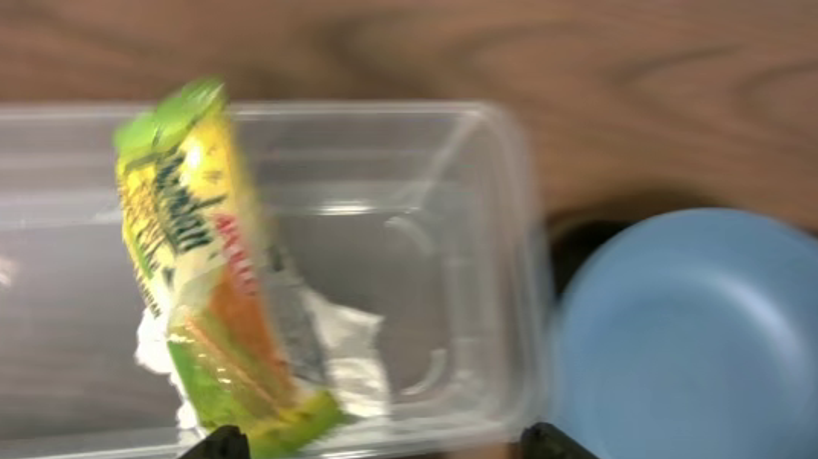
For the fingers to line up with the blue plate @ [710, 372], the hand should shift 197 mm right.
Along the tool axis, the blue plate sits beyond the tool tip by 167 mm.
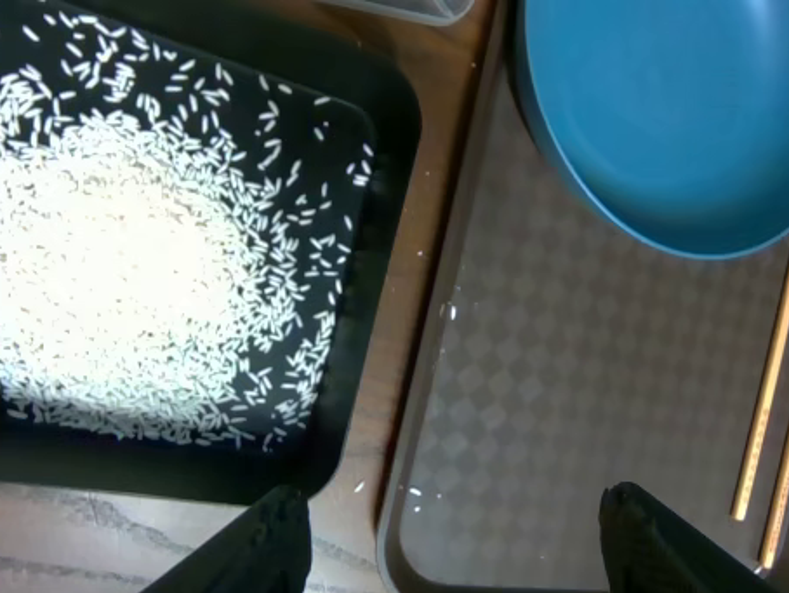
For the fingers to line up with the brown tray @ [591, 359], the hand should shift 78 mm right.
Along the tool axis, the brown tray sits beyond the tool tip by 200 mm.
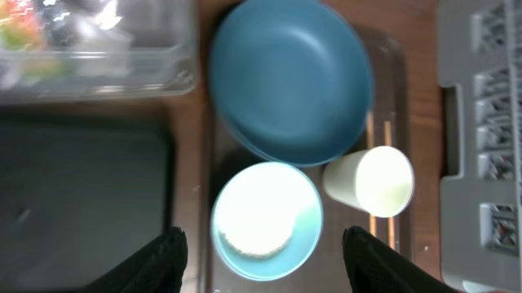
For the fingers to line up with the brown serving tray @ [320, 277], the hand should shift 74 mm right.
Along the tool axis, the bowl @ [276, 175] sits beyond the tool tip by 181 mm.
